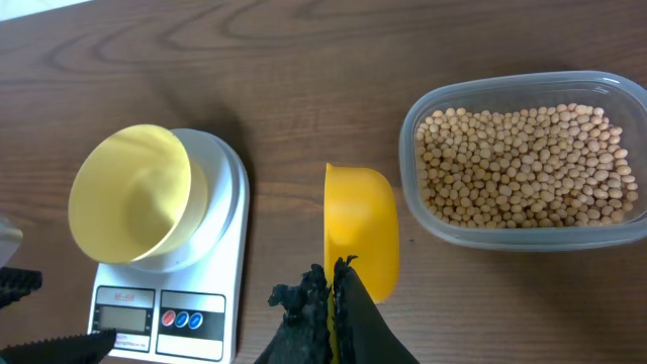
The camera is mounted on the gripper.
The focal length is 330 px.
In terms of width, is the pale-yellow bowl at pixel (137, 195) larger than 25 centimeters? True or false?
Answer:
False
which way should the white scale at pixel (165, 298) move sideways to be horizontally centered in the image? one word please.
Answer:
Right
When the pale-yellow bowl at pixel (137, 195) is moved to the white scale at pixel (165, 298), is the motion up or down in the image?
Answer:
Down
